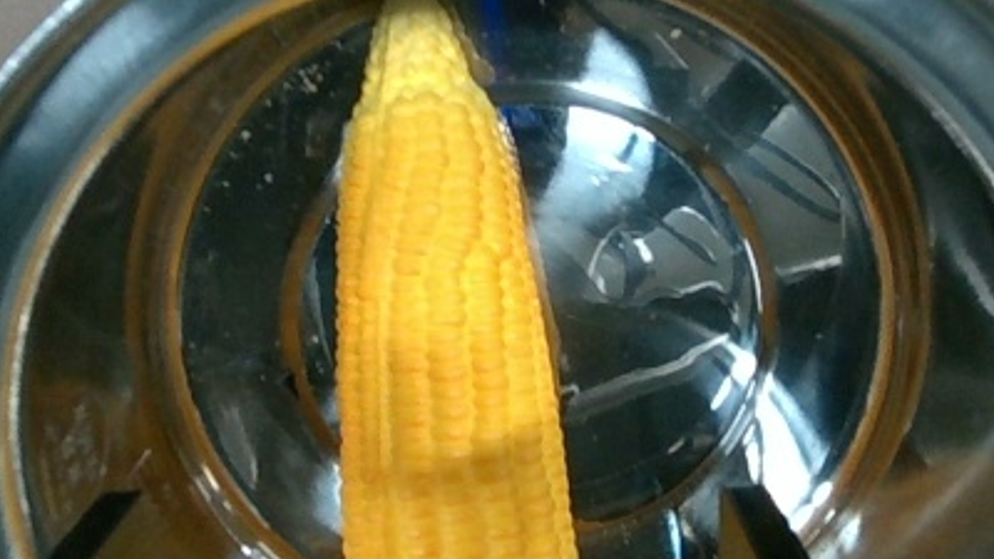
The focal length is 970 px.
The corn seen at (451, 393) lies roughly 18 mm from the fingertips.
